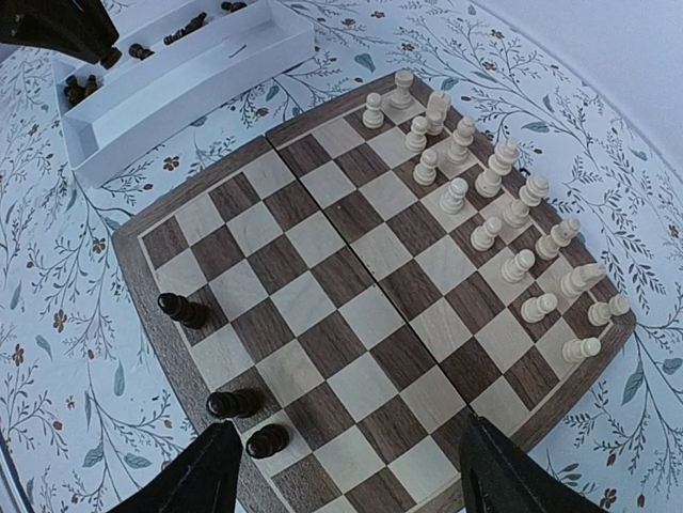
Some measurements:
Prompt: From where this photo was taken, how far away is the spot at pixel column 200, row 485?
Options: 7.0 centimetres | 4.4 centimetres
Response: 7.0 centimetres

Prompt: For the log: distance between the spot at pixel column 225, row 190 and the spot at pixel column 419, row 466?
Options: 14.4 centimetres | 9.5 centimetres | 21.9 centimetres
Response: 21.9 centimetres

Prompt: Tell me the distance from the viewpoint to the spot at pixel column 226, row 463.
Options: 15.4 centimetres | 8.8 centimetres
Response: 8.8 centimetres

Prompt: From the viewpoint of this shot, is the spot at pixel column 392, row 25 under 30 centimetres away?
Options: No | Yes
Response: No

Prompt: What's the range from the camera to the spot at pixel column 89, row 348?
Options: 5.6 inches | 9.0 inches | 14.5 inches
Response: 9.0 inches

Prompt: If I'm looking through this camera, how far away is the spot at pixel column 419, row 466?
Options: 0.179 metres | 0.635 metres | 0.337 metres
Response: 0.179 metres

